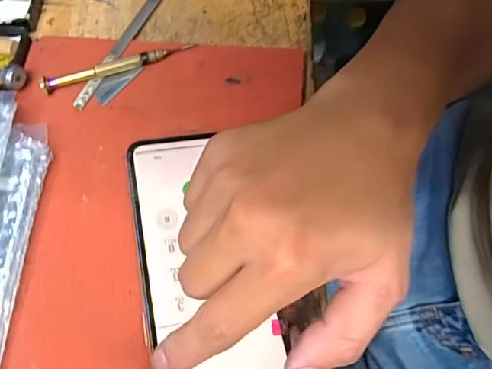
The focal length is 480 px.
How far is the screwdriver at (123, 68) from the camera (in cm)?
34.1
